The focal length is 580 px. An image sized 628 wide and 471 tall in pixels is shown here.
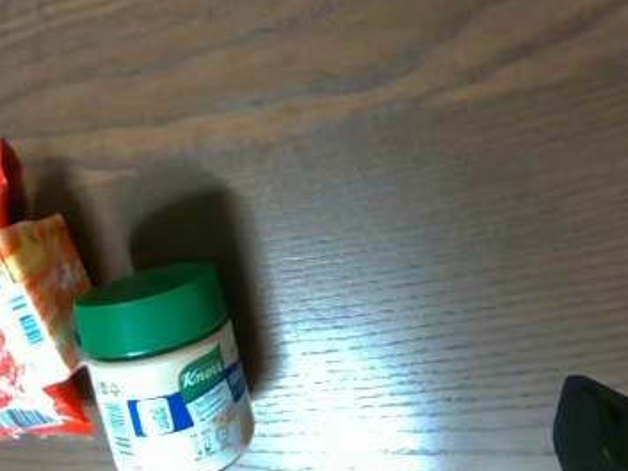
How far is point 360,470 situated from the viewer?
0.293 metres

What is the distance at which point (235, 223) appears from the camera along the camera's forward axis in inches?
10.86

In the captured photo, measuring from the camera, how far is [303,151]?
263 mm

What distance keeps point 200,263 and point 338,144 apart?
0.273ft

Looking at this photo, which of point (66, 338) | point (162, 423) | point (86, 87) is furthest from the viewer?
point (86, 87)

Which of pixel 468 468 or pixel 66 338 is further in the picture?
pixel 468 468

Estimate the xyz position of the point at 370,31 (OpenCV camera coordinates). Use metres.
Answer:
(0.024, -0.087, 0.248)

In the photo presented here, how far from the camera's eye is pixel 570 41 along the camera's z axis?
23.7cm

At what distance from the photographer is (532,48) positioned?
24.0 centimetres

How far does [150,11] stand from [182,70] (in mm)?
31

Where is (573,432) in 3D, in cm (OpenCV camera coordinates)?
(4.0, 3.1, 9.6)

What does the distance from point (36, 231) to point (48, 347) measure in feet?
0.174

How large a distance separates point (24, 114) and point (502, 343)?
25.8 centimetres

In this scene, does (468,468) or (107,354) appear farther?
(468,468)

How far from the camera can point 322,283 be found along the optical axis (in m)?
0.275

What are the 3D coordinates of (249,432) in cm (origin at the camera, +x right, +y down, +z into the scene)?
(-2.9, 8.9, 25.9)

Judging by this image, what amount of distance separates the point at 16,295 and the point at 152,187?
0.265 ft

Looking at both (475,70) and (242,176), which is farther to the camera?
(242,176)

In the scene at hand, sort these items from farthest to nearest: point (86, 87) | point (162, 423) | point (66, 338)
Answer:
point (86, 87), point (66, 338), point (162, 423)

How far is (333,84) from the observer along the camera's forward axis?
0.255m

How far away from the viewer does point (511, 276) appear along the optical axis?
0.855ft

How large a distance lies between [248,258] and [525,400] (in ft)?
0.464

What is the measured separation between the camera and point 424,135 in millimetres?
254
